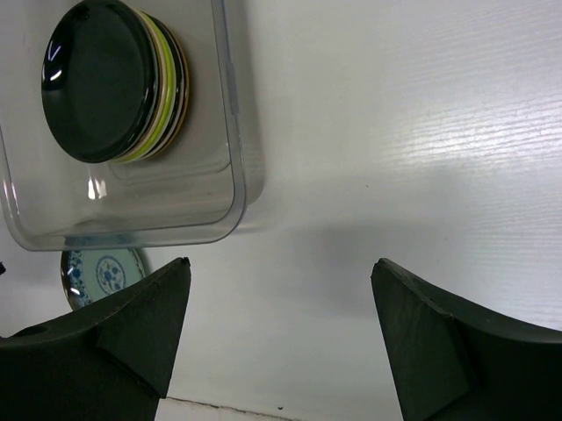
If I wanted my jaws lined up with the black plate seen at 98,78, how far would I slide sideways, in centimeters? left: 17.3 centimeters
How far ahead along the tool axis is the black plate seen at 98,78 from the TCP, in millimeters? ~230 millimeters
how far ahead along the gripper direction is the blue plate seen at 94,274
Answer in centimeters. ~15.9 centimeters
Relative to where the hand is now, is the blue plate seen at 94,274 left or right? left
